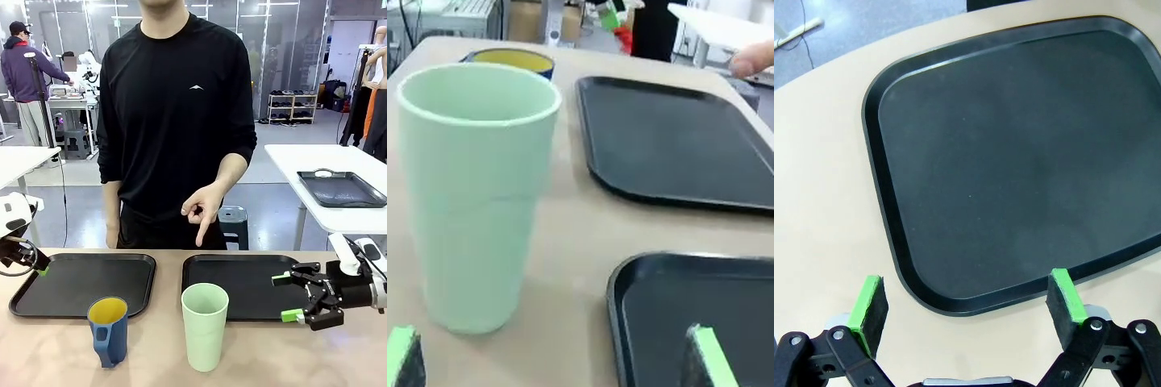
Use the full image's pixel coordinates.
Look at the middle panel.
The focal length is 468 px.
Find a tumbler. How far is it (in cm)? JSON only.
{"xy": [478, 193], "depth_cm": 23.0}
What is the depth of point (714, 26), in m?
1.42
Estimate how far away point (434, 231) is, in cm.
25.0
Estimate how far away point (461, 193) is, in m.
0.23
